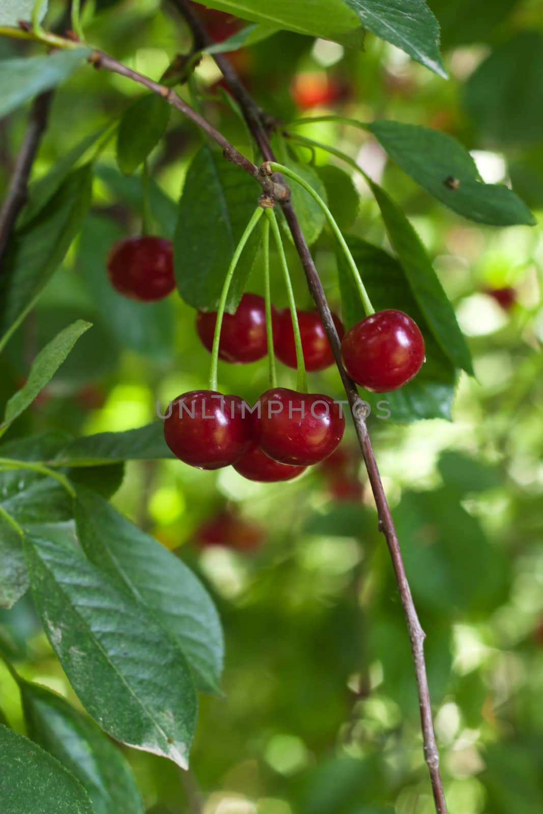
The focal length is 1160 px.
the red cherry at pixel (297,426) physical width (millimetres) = 19
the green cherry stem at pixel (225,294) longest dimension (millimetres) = 42
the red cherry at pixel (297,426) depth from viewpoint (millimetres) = 247
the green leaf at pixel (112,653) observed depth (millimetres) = 270
